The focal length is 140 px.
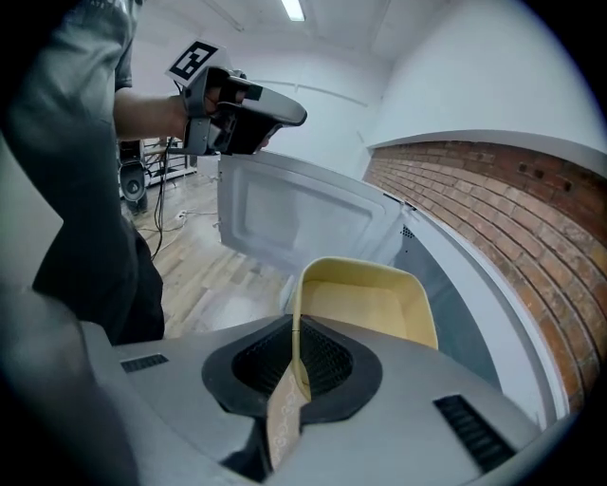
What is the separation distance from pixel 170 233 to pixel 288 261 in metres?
1.764

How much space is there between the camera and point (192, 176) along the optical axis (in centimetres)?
278.2

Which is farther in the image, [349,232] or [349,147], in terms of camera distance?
[349,147]

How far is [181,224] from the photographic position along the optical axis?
1466mm

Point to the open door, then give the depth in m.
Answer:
[289, 221], 0.282 m

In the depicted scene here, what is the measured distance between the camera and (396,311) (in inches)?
5.80

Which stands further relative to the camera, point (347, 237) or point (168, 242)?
point (168, 242)

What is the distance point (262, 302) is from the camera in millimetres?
1073

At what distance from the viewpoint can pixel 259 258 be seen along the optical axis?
14.10 inches

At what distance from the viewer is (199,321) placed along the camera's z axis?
79.2 centimetres

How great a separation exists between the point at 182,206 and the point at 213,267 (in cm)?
138.1

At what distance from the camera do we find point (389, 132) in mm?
1192

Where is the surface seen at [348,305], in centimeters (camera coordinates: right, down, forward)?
(5.0, 6.6, 14.3)

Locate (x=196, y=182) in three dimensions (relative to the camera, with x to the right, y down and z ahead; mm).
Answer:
(-2227, -1289, 2515)

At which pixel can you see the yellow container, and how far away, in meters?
(365, 307), 0.145 meters

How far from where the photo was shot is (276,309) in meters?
1.055

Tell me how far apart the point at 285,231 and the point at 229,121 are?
0.215m

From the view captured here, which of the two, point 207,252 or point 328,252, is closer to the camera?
point 328,252

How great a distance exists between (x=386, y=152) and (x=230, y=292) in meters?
2.341
